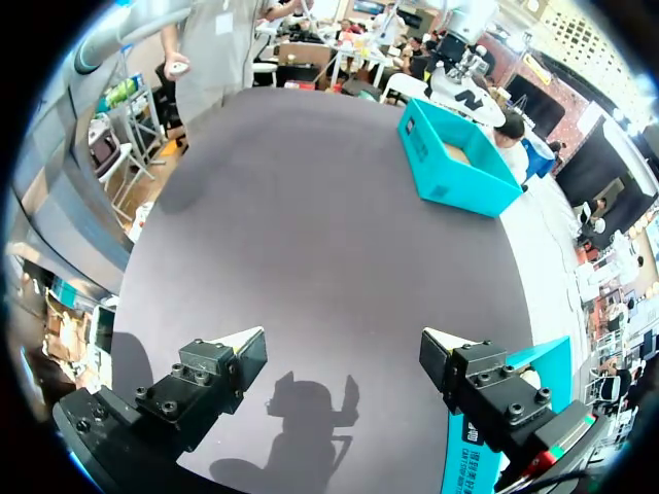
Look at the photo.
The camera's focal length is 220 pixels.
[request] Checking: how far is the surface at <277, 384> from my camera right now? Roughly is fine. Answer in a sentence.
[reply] The distance from the camera to the surface at <277, 384> is 267 millimeters.
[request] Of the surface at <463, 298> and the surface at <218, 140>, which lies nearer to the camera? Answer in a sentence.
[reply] For the surface at <463, 298> versus the surface at <218, 140>, closer to the camera is the surface at <463, 298>.
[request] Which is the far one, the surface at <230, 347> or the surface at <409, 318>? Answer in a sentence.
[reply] Between the surface at <409, 318> and the surface at <230, 347>, the one that lies farther from the camera is the surface at <409, 318>.
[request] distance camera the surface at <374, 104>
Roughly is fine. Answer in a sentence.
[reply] From the lens, the surface at <374, 104> is about 757 millimeters away.
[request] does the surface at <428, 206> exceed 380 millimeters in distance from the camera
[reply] yes
